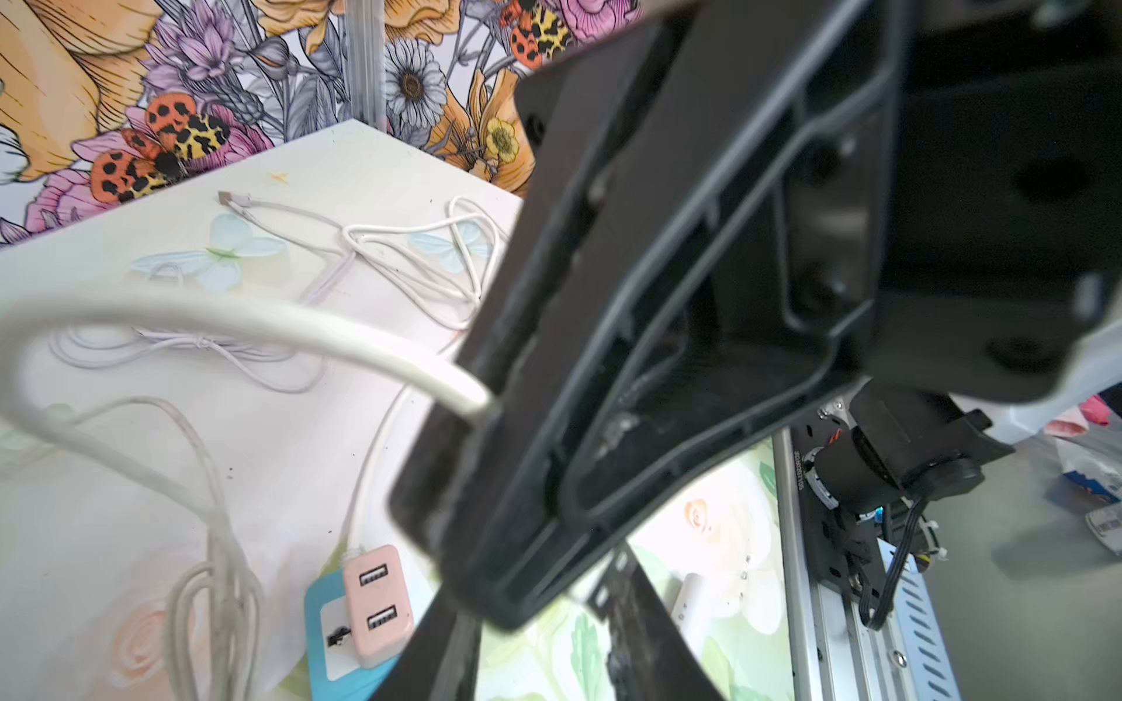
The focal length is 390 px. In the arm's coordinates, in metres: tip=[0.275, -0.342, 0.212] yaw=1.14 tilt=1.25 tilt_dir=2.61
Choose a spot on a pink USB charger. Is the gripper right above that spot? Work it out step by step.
Pink USB charger: at (380, 609)
Where the gripper would land: (455, 672)
Gap right in the picture ≈ -0.045 m
Gap up in the picture ≈ 0.014 m
Picture right, in the arm's axes = (cos(yaw), sin(yaw)) = (cos(1.14), sin(1.14)) = (0.418, 0.909)
Picture up, in the arm's axes = (-sin(yaw), cos(yaw)) = (-0.909, 0.418)
Move = gap right × picture right + gap up × picture up = -0.045 × (0.418, 0.909) + 0.014 × (-0.909, 0.418) = (-0.032, -0.035) m
New position = tip + move = (0.275, -0.342) + (-0.032, -0.035) = (0.243, -0.377) m
Length of the move = √((-0.032)² + (-0.035)²) = 0.047 m
Lined up (within 0.02 m)? 0.047 ≥ 0.02, so no
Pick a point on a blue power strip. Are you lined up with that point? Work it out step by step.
Blue power strip: at (329, 673)
Where the gripper would land: (455, 672)
Gap right in the picture ≈ -0.066 m
Gap up in the picture ≈ -0.005 m
Picture right, in the arm's axes = (cos(yaw), sin(yaw)) = (cos(1.14), sin(1.14)) = (0.418, 0.909)
Picture up, in the arm's axes = (-sin(yaw), cos(yaw)) = (-0.909, 0.418)
Move = gap right × picture right + gap up × picture up = -0.066 × (0.418, 0.909) + (-0.005) × (-0.909, 0.418) = (-0.023, -0.062) m
New position = tip + move = (0.275, -0.342) + (-0.023, -0.062) = (0.252, -0.404) m
Length of the move = √((-0.023)² + (-0.062)²) = 0.066 m
Lined up (within 0.02 m)? 0.066 ≥ 0.02, so no
